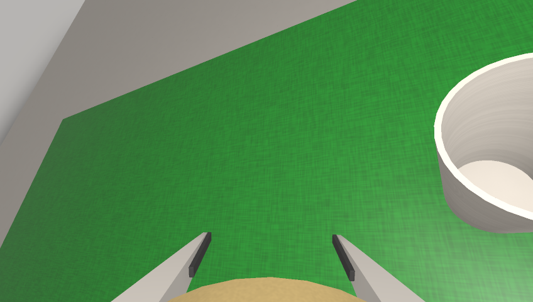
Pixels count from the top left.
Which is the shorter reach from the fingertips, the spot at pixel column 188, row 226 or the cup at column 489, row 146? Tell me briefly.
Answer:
The cup at column 489, row 146 sits closer.
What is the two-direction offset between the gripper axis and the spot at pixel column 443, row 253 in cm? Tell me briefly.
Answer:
Slide 13.2 cm right and 3.2 cm down.
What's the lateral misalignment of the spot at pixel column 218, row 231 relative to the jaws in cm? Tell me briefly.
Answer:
Approximately 6.4 cm left.
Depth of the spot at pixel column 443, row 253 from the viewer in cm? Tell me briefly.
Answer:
Depth: 18.9 cm.
